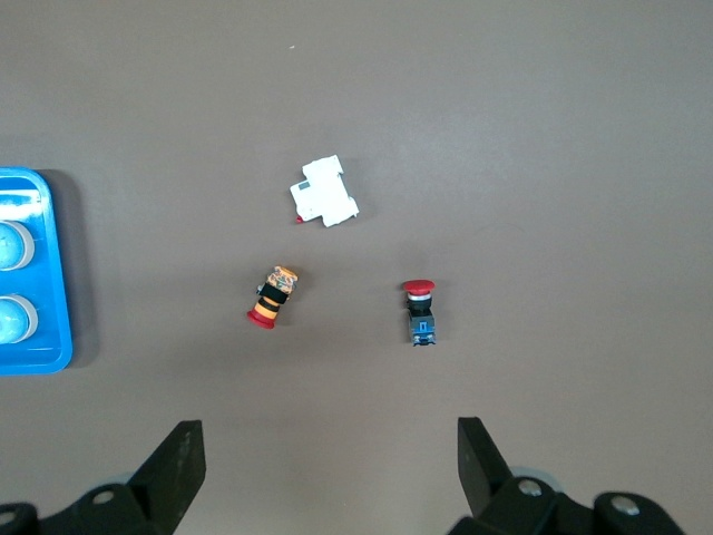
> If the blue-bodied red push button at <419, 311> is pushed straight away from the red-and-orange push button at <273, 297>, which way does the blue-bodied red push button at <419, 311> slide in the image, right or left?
right
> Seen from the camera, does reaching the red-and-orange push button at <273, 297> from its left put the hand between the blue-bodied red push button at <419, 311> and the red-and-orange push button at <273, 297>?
no
